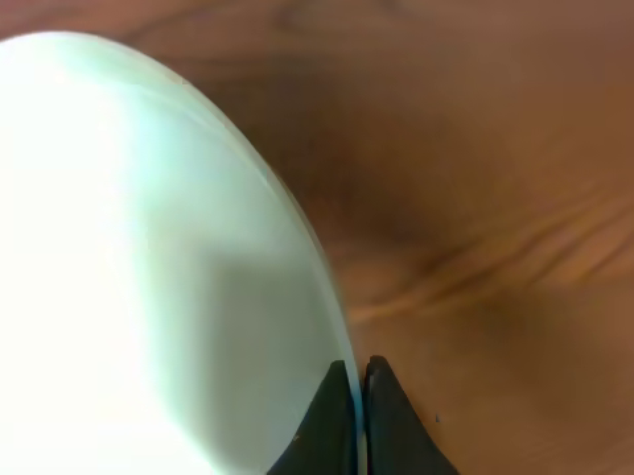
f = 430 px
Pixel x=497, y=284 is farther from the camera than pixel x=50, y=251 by 17.5 centimetres.
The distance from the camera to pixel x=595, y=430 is 29.4 centimetres.
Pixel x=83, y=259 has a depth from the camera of 13.5 centimetres.
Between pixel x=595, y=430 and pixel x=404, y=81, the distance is 30.3 centimetres.
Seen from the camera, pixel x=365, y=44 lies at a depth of 35.4 centimetres.
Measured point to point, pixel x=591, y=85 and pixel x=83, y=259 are 40.9 centimetres apart.
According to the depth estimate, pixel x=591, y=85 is 35.8 centimetres from the camera.
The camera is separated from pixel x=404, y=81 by 34.9 centimetres.
